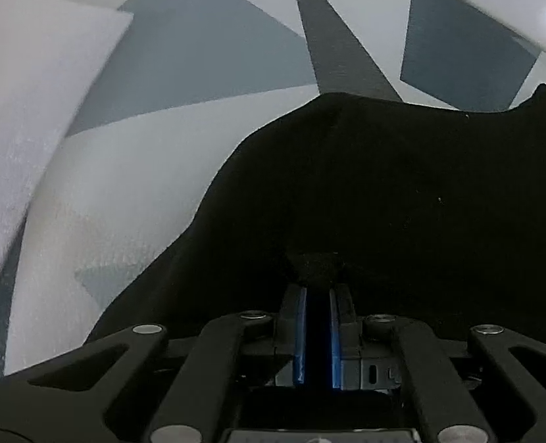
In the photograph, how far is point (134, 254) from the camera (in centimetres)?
16.6

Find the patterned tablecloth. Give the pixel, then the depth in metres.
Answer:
(212,32), 0.219 metres

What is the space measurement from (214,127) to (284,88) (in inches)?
1.60

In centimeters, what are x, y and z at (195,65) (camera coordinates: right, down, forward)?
(-3.5, -6.9, 20.8)

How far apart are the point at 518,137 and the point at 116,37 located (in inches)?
8.00

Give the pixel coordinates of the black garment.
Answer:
(446,217)

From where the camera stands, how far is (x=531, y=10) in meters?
0.294

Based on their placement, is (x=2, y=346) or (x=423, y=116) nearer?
(x=2, y=346)

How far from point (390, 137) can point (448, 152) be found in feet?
0.100

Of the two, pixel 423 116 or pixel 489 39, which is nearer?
pixel 423 116

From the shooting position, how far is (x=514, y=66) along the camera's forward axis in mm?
283

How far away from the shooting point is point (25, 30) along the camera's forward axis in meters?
0.193

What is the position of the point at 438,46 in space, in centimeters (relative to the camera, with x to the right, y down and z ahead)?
(9.7, -10.2, 26.4)

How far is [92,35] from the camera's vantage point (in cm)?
20.0

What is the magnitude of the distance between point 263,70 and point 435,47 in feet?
0.377

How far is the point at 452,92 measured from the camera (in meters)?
0.249

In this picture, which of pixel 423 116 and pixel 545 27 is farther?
pixel 545 27

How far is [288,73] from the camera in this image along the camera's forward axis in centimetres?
22.0

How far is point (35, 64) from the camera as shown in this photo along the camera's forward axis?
0.613ft
